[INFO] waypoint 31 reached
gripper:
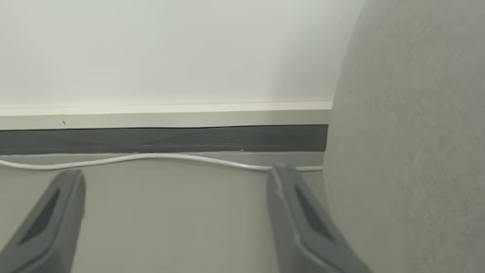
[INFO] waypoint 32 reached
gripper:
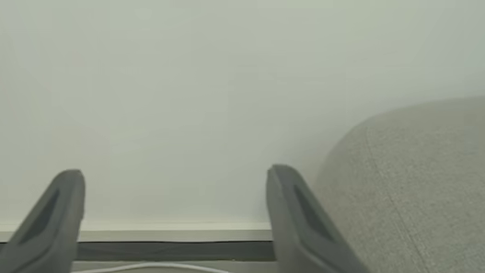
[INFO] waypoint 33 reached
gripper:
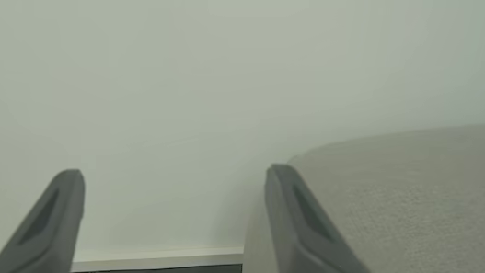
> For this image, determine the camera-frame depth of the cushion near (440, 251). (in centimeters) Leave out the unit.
32.1
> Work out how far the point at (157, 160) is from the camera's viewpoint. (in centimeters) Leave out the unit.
63.2
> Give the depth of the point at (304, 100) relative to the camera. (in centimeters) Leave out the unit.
61.1
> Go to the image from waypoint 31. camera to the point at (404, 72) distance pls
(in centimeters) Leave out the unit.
25.0
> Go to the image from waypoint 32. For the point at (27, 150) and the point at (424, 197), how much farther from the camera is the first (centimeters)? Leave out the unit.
27.9
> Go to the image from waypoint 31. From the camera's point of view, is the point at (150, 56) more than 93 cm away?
no
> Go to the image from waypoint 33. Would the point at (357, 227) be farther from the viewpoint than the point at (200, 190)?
no
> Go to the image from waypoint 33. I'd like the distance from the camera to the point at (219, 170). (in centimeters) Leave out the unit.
65.4
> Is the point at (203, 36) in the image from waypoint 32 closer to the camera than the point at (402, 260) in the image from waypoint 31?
no
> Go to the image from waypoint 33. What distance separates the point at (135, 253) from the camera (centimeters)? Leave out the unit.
72.0
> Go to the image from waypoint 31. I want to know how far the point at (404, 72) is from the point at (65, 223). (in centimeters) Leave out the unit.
20.8
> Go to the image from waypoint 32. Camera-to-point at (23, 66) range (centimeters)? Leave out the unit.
52.8
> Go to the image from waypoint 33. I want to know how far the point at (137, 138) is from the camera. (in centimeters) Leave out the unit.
61.0
